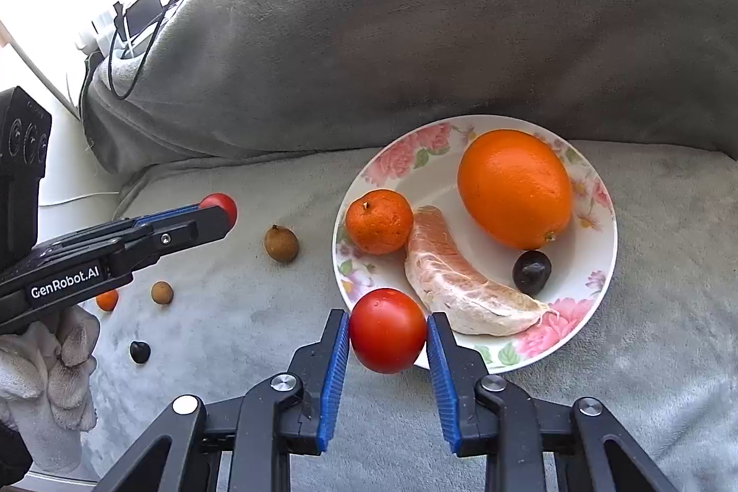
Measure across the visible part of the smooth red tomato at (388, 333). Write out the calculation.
True size ≈ 3.2 cm
Edges: (388, 288), (388, 374)
Apparent size = 374 - 288 = 86 px
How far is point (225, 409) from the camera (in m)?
0.067
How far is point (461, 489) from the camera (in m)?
0.140
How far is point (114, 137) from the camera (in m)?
0.347
